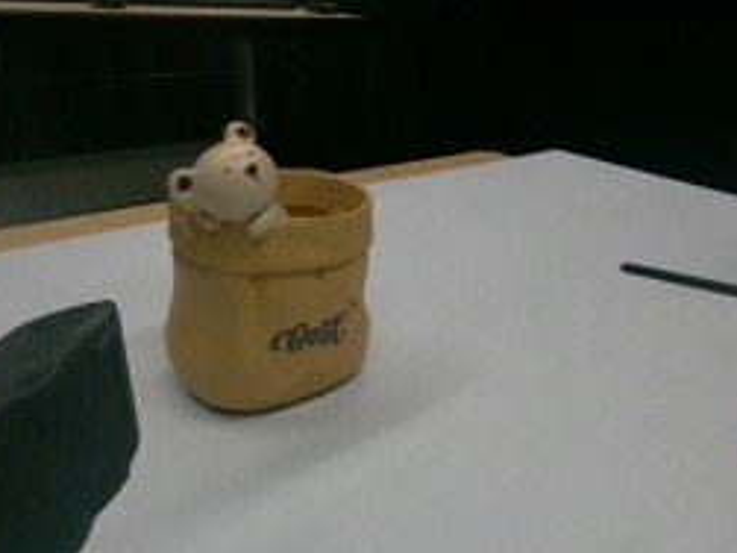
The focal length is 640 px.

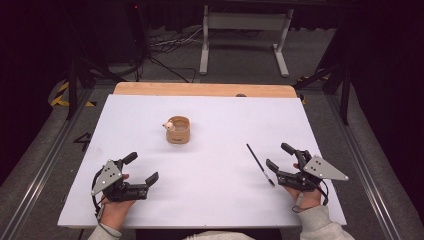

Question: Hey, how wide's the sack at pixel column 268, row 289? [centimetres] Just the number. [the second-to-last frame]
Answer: 7.1

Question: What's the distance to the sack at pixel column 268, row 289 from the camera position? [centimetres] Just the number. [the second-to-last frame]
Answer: 22.5

